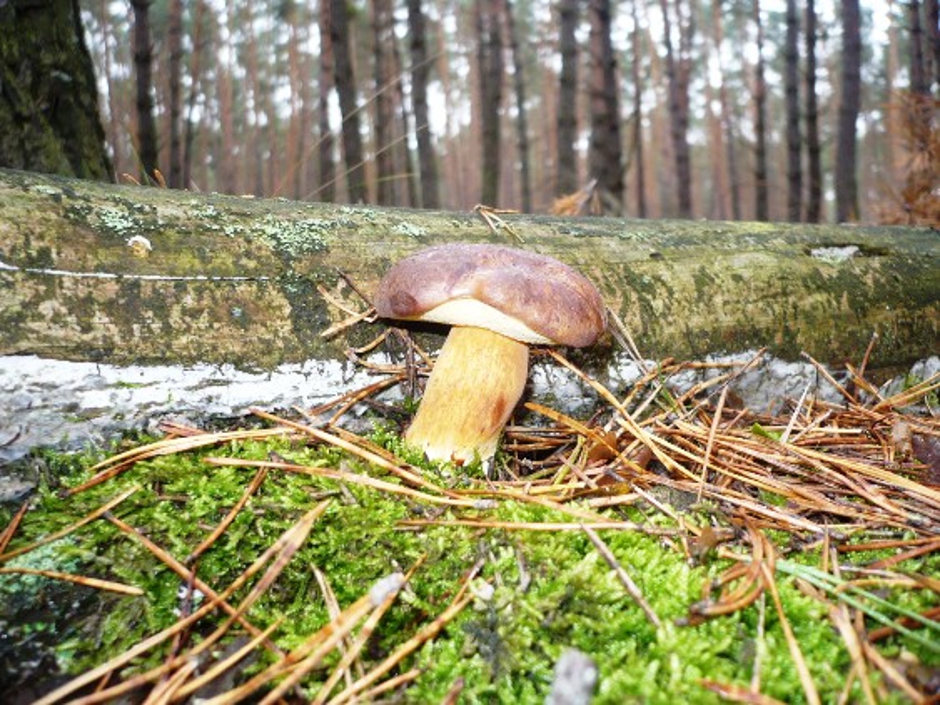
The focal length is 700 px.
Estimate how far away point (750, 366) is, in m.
0.284
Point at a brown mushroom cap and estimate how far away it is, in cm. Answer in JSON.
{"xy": [495, 293], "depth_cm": 19.3}
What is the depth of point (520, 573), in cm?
16.6
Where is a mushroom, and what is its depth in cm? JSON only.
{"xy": [485, 334], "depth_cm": 22.1}
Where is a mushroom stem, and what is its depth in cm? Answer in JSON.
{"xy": [470, 395], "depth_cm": 21.8}
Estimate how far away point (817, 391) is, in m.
0.294
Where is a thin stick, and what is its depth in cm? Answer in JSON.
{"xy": [623, 575], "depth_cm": 16.0}
